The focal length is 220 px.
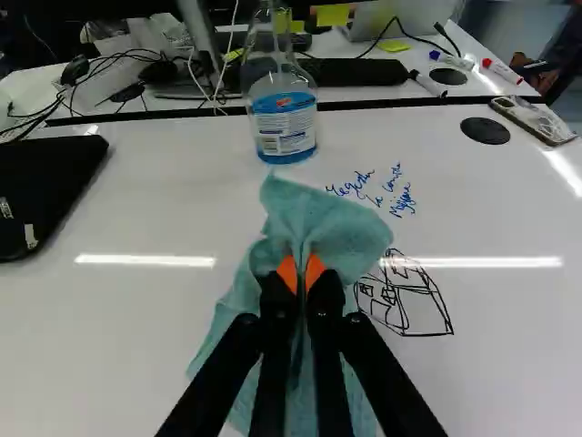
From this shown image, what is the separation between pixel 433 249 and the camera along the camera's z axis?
0.291 metres

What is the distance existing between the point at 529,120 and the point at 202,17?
682mm

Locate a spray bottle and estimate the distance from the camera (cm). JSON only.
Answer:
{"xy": [283, 127], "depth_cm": 33.7}

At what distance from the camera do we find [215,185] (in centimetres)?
37.4

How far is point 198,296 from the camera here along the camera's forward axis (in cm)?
26.9

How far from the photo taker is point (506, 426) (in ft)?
0.618

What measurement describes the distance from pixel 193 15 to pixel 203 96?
147 millimetres

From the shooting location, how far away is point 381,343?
4.30 inches

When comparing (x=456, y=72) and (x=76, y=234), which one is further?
(x=456, y=72)

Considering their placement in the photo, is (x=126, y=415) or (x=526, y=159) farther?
(x=526, y=159)

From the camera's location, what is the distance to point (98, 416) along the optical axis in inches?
8.03

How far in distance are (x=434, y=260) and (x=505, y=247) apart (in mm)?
103

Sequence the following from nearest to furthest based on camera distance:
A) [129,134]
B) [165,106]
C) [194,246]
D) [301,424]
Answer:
1. [301,424]
2. [194,246]
3. [129,134]
4. [165,106]

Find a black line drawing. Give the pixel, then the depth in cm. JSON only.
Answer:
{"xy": [414, 310], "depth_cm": 25.0}

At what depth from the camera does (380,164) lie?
0.386 metres

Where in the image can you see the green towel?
[314,214]

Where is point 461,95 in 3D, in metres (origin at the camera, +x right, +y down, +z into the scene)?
(0.371, -0.300, 0.490)

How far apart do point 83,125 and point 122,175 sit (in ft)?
0.845

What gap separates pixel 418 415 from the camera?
7.9 cm

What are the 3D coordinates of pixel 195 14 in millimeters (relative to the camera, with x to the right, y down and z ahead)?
(-199, -408, 407)
